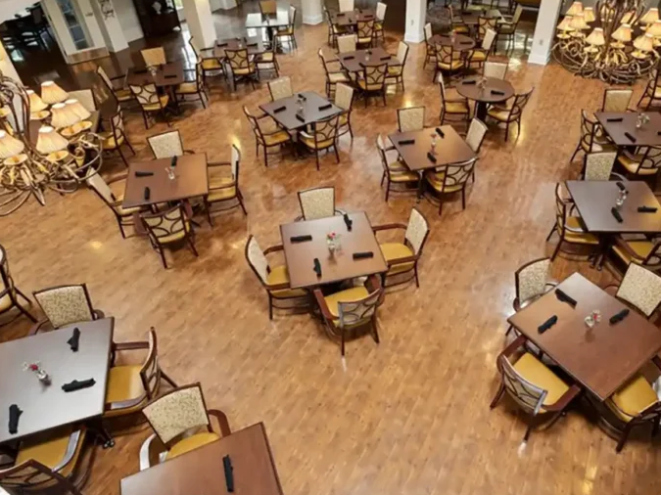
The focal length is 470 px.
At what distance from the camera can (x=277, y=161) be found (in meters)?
8.65

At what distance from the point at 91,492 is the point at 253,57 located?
9.36 metres

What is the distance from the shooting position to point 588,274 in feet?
20.0

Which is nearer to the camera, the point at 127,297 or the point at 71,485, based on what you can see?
the point at 71,485

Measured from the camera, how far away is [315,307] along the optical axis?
6.05 meters

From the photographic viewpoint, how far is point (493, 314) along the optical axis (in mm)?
5759

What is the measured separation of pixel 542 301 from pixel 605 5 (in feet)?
10.2

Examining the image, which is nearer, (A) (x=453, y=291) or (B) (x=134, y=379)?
(B) (x=134, y=379)

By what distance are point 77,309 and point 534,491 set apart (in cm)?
503

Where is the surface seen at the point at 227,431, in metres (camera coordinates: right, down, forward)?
(-0.89, 1.64, 4.36)

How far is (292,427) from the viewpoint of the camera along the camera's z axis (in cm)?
495

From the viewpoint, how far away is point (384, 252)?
6184 mm

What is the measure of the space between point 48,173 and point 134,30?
40.0ft

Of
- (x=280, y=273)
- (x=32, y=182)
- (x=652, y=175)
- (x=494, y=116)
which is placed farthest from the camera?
(x=494, y=116)

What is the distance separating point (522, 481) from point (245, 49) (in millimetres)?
10081

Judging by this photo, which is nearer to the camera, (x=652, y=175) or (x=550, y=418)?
(x=550, y=418)

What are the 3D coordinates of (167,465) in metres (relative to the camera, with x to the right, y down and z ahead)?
(-1.26, 1.71, 3.92)

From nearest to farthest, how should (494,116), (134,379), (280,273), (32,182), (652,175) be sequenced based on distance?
(32,182)
(134,379)
(280,273)
(652,175)
(494,116)

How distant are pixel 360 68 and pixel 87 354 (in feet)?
24.9

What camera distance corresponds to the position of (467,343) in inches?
216

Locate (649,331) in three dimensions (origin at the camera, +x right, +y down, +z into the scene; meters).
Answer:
(3.21, 0.84, 4.42)

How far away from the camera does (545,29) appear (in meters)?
11.2

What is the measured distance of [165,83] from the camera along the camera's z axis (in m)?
9.64
